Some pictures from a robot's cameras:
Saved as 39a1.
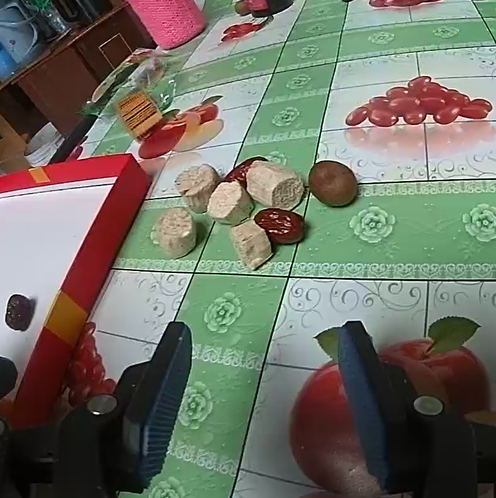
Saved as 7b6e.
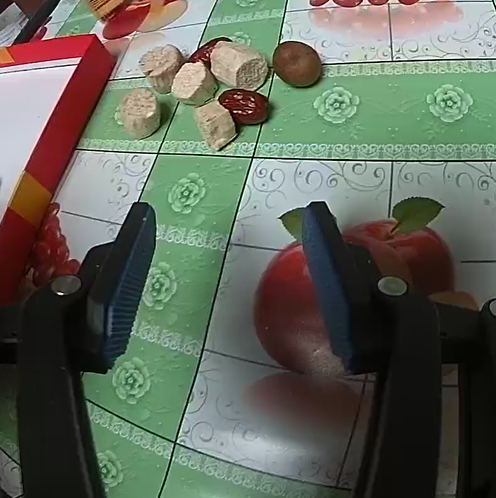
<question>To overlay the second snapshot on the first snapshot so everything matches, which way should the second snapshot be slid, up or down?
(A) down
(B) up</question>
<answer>A</answer>
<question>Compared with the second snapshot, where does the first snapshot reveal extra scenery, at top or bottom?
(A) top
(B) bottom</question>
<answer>A</answer>
